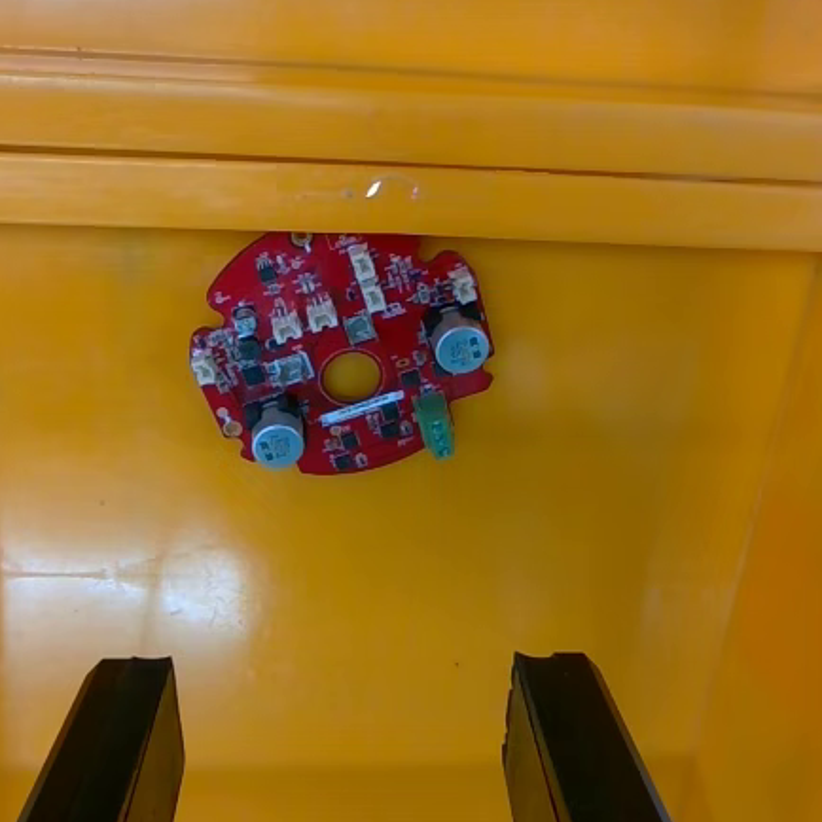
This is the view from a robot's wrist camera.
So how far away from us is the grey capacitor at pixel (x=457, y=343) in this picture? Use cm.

22.0

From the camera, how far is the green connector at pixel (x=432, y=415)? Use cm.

23.9

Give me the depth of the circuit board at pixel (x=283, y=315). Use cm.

22.4

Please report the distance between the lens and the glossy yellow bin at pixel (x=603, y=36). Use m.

0.216

